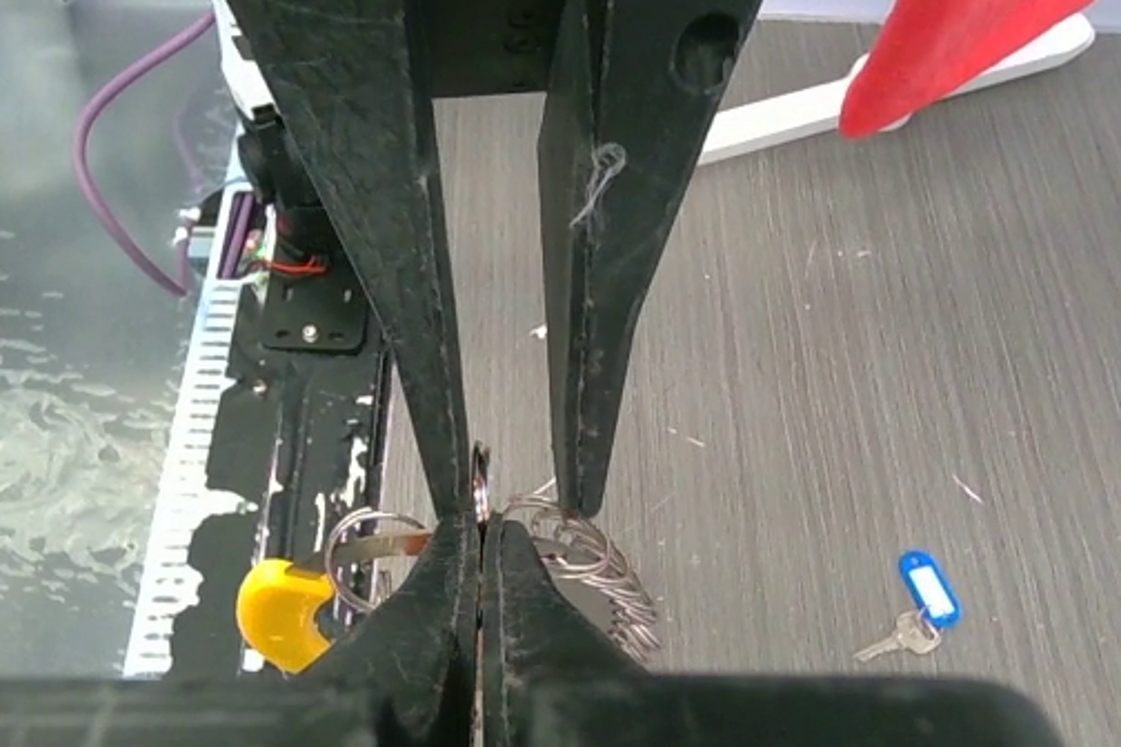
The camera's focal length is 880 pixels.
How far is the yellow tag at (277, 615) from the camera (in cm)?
19.2
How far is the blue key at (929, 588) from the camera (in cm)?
50.3
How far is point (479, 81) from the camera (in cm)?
15.1
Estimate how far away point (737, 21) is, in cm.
10.0
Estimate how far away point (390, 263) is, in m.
0.118
